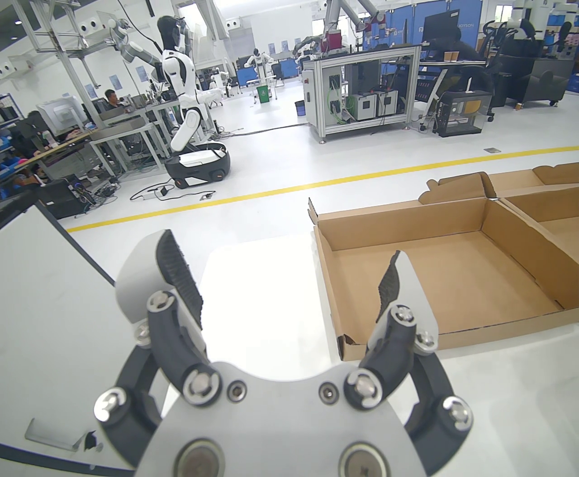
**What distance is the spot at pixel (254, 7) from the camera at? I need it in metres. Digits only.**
4.63

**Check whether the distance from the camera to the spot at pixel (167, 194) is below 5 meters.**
yes

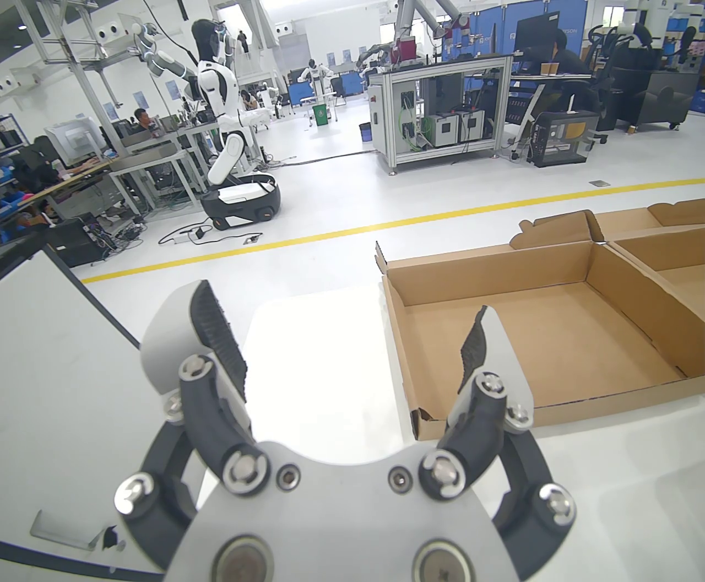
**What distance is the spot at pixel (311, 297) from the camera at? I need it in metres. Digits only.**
0.49

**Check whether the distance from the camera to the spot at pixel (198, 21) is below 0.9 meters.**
no

